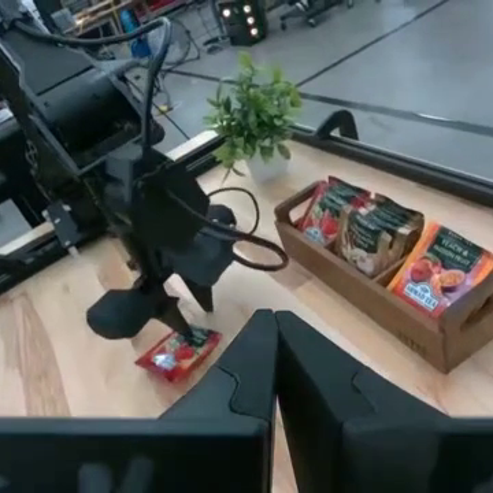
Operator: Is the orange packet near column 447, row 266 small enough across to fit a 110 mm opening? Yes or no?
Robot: yes
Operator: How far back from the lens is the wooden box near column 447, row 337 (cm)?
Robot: The camera is 33.6 cm from the wooden box near column 447, row 337.
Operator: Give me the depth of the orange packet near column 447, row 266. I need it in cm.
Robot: Roughly 35.9 cm from the viewpoint.
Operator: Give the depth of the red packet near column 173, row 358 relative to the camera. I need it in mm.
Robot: Around 470 mm.
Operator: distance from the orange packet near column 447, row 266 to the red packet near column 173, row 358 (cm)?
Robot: About 28.0 cm.
